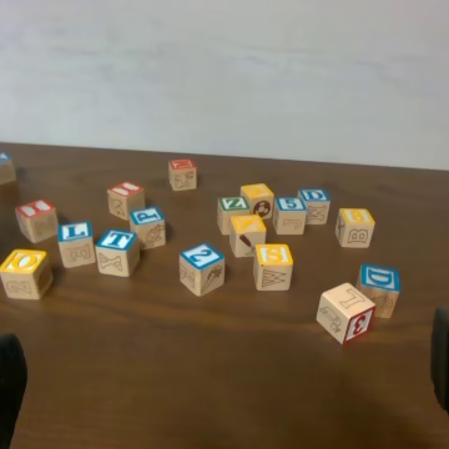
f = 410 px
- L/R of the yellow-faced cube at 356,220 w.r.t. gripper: right
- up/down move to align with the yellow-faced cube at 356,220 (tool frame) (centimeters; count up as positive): -10
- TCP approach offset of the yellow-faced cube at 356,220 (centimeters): 30
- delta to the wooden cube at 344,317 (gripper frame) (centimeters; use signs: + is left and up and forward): [-9, -12, 17]
